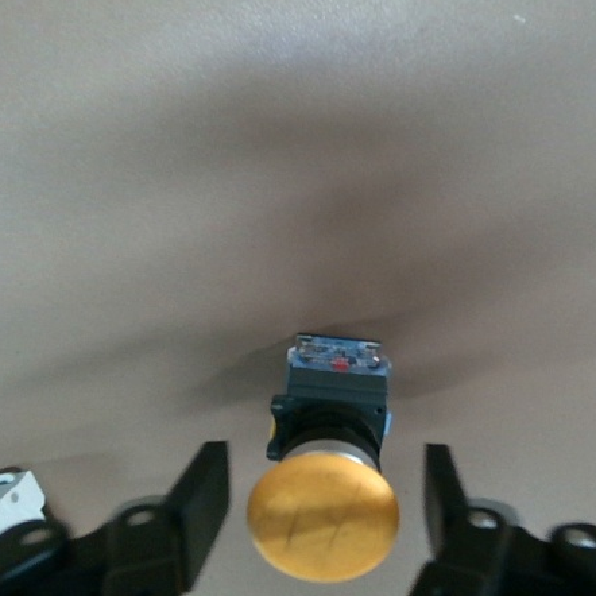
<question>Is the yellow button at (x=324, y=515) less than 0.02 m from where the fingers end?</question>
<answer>no</answer>
